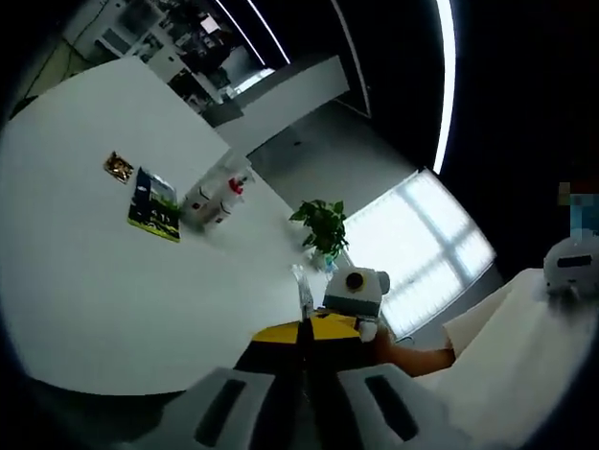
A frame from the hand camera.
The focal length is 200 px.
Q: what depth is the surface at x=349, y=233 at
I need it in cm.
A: 268.8 cm
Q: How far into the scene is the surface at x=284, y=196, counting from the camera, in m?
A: 3.198 m
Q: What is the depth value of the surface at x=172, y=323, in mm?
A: 218 mm
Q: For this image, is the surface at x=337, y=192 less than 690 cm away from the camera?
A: yes
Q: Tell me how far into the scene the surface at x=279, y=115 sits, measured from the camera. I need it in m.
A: 2.805 m
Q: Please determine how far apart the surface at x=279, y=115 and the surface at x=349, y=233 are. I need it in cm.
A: 206.8 cm
